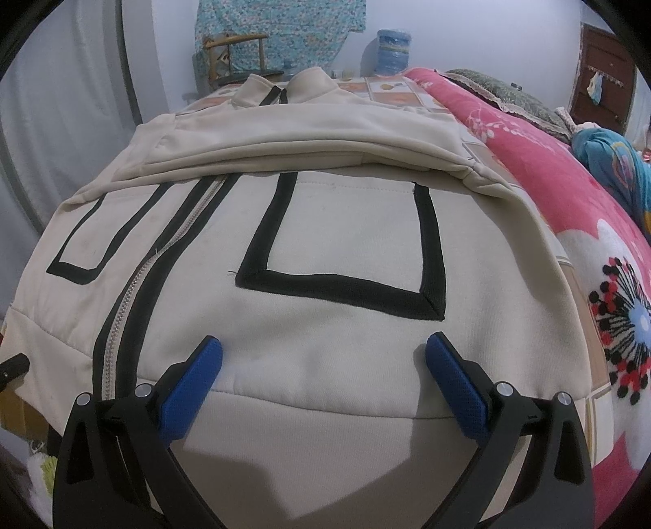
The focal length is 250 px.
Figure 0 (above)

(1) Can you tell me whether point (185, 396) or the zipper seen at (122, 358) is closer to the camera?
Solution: Point (185, 396).
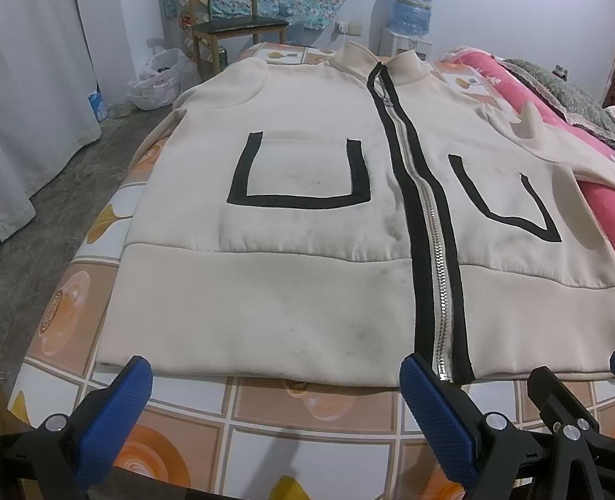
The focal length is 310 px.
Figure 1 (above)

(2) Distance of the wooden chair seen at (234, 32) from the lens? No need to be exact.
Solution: About 1152 millimeters.
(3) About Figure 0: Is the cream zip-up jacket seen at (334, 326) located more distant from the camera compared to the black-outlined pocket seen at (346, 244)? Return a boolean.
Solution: False
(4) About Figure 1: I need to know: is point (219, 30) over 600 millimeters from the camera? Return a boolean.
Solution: True
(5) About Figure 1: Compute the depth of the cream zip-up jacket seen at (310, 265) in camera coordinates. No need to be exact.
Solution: About 214 millimeters.
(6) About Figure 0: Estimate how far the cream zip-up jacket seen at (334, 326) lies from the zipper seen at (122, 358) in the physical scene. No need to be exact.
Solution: About 111 millimeters.
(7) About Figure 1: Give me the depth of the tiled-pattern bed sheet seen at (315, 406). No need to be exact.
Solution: About 164 millimeters.
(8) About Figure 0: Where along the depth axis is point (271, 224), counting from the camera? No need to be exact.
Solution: About 157 millimeters.
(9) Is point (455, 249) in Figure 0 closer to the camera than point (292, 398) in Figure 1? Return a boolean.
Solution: True
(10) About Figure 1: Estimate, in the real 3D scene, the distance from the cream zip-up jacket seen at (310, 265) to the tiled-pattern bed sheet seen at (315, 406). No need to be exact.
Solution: About 94 millimeters.
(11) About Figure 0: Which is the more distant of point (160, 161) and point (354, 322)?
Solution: Point (160, 161).
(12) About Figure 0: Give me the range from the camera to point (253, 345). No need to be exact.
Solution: About 107 millimeters.
